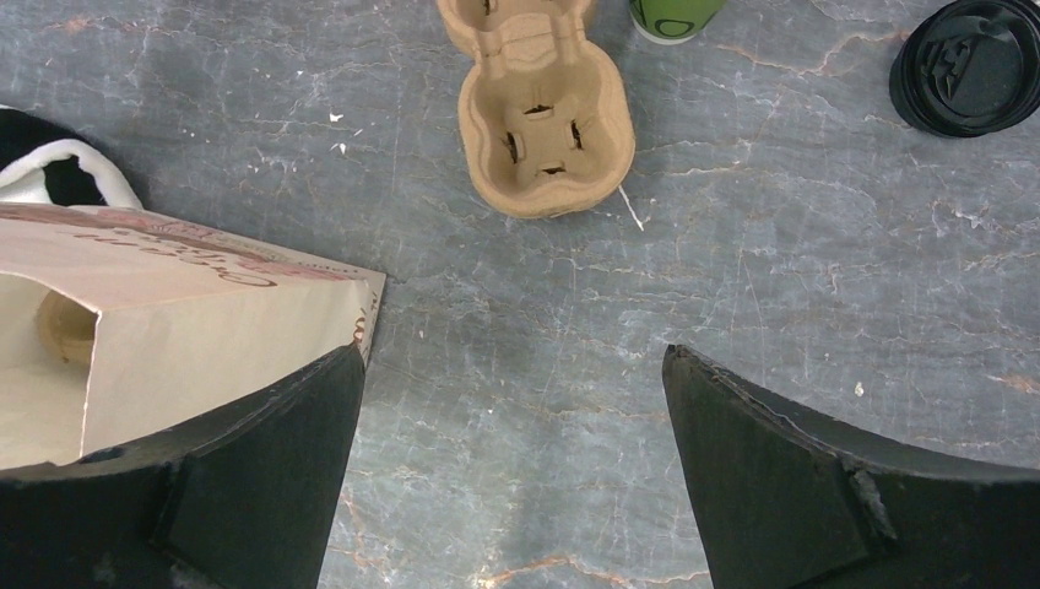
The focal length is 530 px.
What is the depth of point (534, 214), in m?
0.341
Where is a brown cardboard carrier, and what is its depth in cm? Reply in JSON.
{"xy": [543, 107], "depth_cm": 37.1}
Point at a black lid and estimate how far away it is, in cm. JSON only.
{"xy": [965, 68], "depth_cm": 36.4}
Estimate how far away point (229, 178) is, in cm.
42.0
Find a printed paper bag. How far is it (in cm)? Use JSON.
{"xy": [163, 313], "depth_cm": 16.3}
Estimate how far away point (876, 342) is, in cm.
39.2
